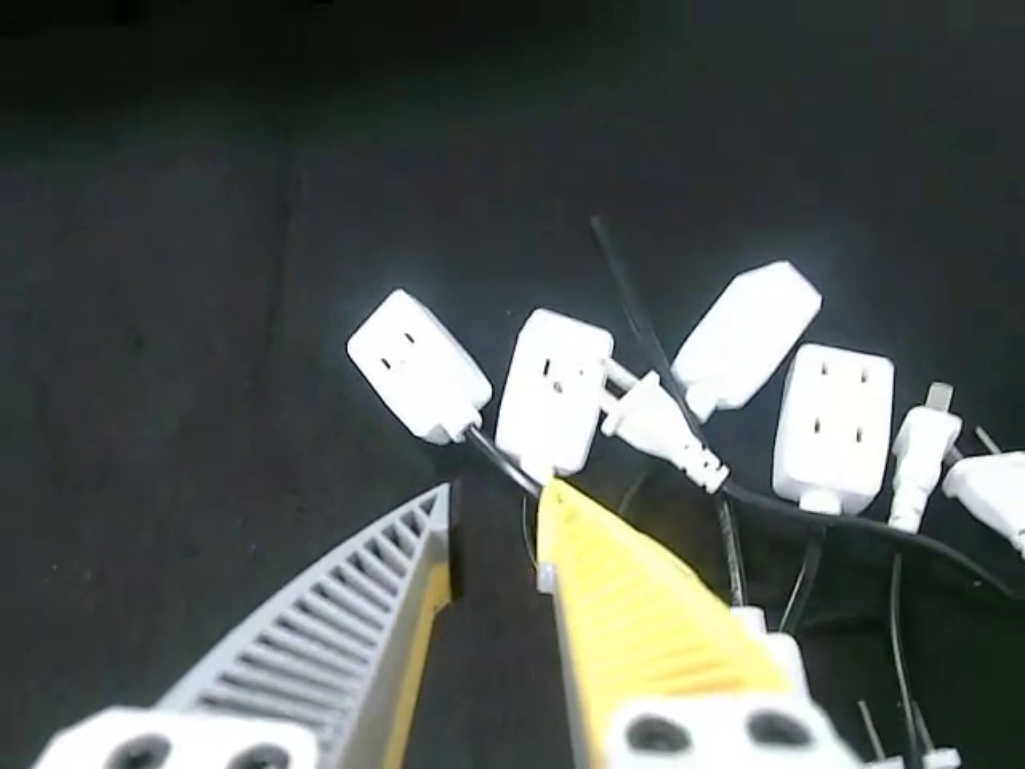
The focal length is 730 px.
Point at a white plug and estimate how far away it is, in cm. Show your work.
Pixel: (838, 396)
Edge pixels: (820, 512), (847, 351)
Apparent span = √((847 - 820)² + (512 - 351)²) = 163 px
Actual span ≈ 5.3 cm
Depth = focal length × actual span / apparent span = 730 × 5.3 / 163 = 23.7 cm
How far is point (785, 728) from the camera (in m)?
0.073
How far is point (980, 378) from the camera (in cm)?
24.3
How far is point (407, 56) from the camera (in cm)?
33.8
